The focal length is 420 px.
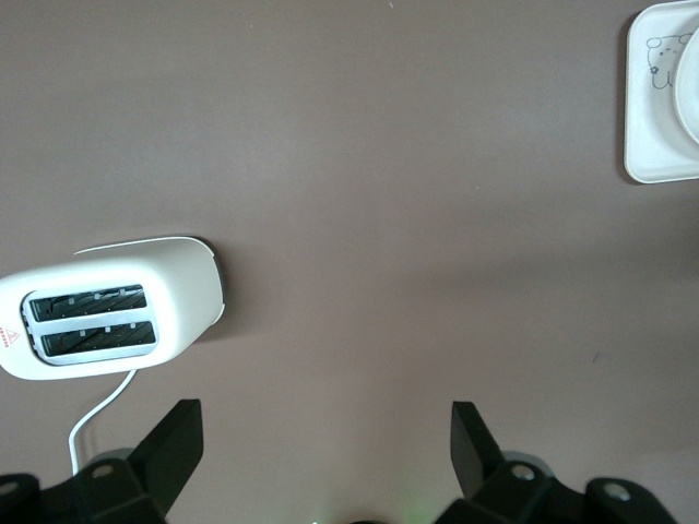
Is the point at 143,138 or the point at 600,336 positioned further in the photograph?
the point at 600,336

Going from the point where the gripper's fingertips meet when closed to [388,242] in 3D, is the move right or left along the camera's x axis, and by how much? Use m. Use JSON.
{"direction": "right", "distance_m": 0.060}

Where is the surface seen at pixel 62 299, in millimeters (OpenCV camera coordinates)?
(-351, 40, 508)

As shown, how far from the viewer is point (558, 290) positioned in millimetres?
610

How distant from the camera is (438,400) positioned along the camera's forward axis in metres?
0.65

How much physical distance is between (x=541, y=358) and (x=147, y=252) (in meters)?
0.56

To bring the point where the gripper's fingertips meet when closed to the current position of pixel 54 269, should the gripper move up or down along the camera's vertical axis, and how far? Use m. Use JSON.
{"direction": "up", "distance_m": 0.060}

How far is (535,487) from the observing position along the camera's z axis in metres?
0.10

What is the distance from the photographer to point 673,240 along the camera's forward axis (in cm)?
59.4

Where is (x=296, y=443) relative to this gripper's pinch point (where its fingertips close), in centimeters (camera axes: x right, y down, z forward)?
(-7.8, 21.5, 49.7)

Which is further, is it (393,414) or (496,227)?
(393,414)

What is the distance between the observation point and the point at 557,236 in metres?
0.59

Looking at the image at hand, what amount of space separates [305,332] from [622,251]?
0.47 metres

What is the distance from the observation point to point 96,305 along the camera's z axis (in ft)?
1.69

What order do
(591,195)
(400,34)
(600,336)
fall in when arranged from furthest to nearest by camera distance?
(600,336), (591,195), (400,34)

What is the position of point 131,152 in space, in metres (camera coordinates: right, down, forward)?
(-0.302, -0.156, 0.573)

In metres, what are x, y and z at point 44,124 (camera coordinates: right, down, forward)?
(-0.417, -0.191, 0.566)

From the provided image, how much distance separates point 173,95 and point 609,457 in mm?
842

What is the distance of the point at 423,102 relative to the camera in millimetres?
559

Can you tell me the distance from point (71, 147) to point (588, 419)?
2.795ft

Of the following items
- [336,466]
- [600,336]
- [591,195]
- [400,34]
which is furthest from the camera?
[336,466]

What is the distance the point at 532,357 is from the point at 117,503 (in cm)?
63.4

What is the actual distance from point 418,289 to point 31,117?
1.900ft

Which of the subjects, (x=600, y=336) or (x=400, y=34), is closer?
(x=400, y=34)

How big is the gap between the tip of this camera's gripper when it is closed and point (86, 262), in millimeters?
409

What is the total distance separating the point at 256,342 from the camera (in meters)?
0.63

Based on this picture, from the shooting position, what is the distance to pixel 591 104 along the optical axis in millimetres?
558
